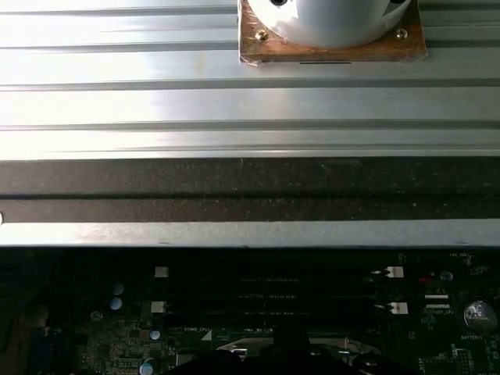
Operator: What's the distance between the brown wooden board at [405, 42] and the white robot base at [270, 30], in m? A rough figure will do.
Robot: 0.12
